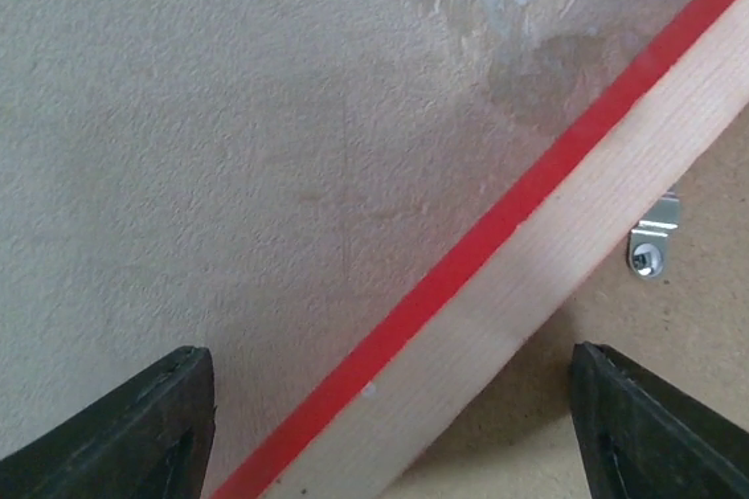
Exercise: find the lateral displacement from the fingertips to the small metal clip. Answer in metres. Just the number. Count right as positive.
0.051
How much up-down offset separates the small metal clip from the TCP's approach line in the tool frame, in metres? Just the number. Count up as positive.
0.020
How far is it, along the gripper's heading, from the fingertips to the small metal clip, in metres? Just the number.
0.017
